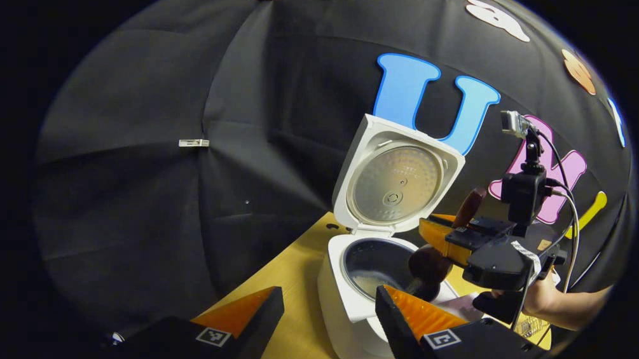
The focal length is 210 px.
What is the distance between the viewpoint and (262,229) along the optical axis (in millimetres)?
764

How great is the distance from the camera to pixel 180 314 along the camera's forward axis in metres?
0.496

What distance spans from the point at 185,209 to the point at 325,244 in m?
0.465

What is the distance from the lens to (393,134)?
1.009ft

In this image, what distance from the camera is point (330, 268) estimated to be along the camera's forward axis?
1.008 feet

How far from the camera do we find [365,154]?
12.97 inches

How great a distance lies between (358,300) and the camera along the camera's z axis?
24.0 cm

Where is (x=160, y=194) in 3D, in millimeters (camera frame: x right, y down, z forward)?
(-464, 31, 461)

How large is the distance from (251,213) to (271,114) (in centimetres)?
41.3

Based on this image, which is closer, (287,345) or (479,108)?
(287,345)

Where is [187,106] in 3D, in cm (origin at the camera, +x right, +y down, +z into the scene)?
(-38.1, -25.3, 46.9)

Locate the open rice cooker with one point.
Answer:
(364, 283)

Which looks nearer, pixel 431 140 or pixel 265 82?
pixel 431 140

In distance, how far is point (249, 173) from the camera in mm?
666

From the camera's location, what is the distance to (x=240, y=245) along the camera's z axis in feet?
2.358

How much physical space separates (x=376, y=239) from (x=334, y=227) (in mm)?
297

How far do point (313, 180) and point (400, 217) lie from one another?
1.158ft

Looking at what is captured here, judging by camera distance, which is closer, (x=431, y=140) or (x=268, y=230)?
(x=431, y=140)
